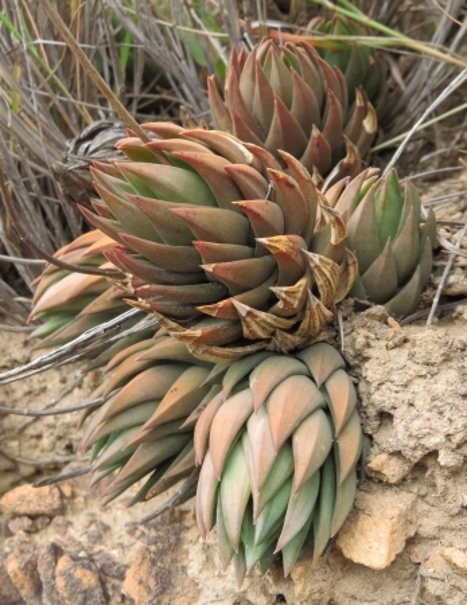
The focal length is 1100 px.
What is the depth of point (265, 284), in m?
0.400
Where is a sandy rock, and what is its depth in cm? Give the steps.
Position in the image: (378, 527)
Opposite edges: (349, 558), (411, 494)
Span in pixels = √((411 − 349)² + (558 − 494)²) = 89 px
True span ≈ 3.2 cm
Distance = focal length × true span ÷ span in pixels = 1100 × 3.2 ÷ 89 = 39.6 cm
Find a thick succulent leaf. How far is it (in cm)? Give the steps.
Position in the image: (234, 494)
Opposite edges: (234, 550), (237, 441)
Span in pixels = √((237 − 234)² + (550 − 441)²) = 109 px
True span ≈ 3.8 cm
Distance = focal length × true span ÷ span in pixels = 1100 × 3.8 ÷ 109 = 38.3 cm
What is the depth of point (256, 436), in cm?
38.3
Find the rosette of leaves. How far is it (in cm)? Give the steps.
Position in the image: (224, 241)
Opposite edges: (97, 166), (331, 316)
Span in pixels = √((331 − 97)² + (316 − 166)²) = 278 px
True span ≈ 10.0 cm
Distance = focal length × true span ÷ span in pixels = 1100 × 10.0 ÷ 278 = 39.6 cm
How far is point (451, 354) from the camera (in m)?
0.406
